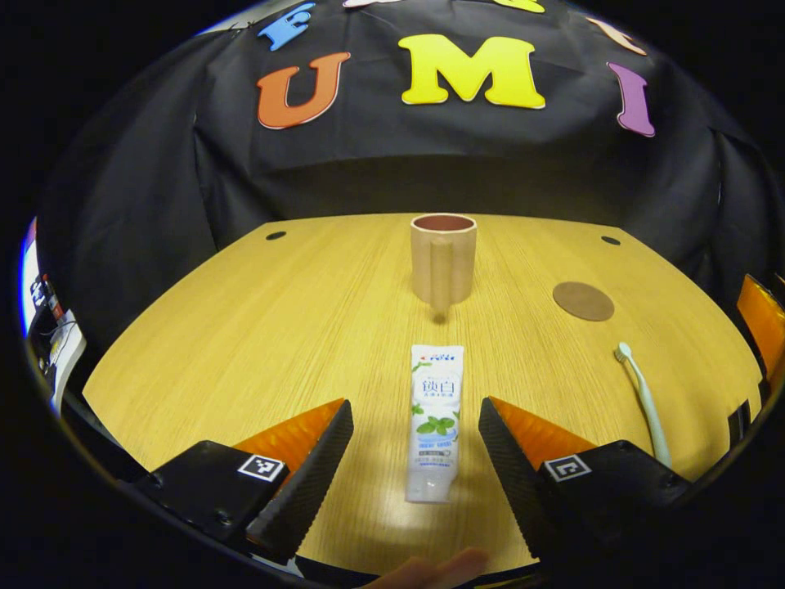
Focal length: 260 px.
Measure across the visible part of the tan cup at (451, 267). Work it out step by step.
True size ≈ 6.8 cm
Edge pixels: (412, 267), (474, 267)
Size in the image = 474 − 412 = 62 px
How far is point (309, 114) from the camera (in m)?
0.451
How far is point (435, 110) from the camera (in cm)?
45.0
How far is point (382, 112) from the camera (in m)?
0.457
